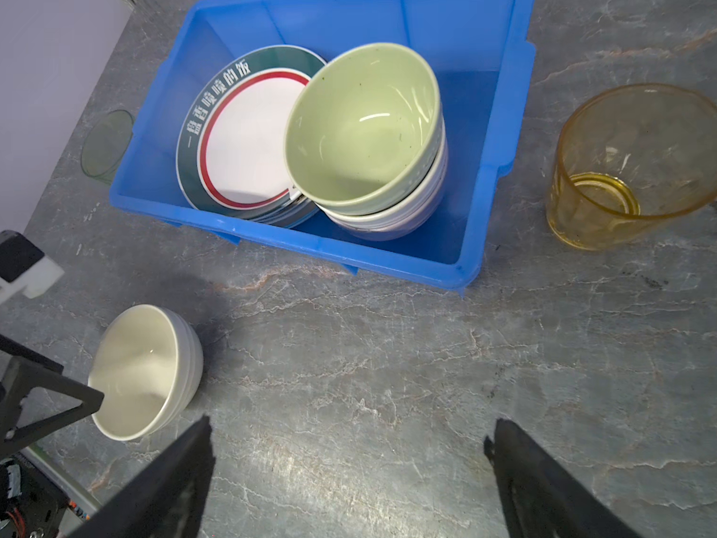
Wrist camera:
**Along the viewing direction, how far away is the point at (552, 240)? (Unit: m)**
0.273 m

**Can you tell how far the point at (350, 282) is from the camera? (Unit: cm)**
32.1 cm

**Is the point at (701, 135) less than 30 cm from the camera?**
yes

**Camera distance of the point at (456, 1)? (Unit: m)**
0.268 m

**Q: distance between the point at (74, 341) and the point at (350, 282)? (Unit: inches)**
15.9 in

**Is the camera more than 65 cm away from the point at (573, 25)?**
no

